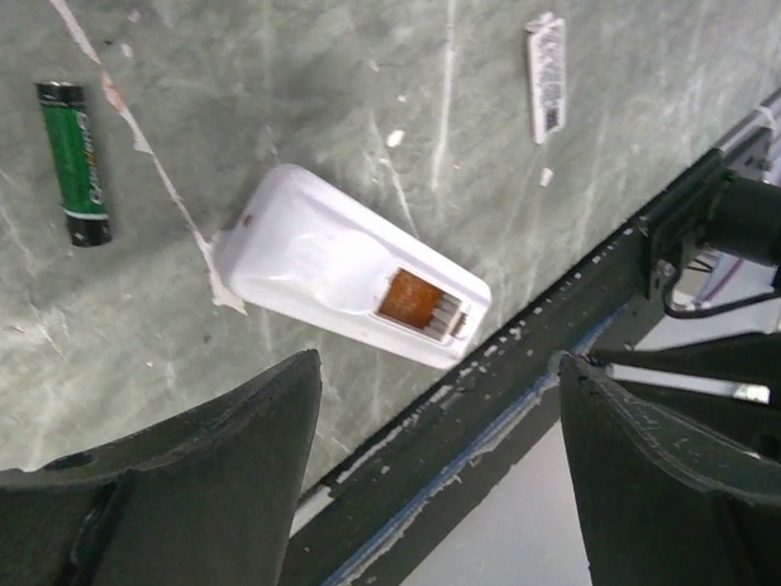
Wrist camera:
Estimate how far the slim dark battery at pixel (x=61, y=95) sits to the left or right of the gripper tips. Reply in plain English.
In the left-right direction, the slim dark battery at pixel (x=61, y=95) is displaced from the claw by 93mm left.
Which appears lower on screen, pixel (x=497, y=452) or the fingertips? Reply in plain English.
In the image, pixel (x=497, y=452) appears lower than the fingertips.
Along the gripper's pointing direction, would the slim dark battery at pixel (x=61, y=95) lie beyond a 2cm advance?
Yes
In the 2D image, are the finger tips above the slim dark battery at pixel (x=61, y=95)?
No.
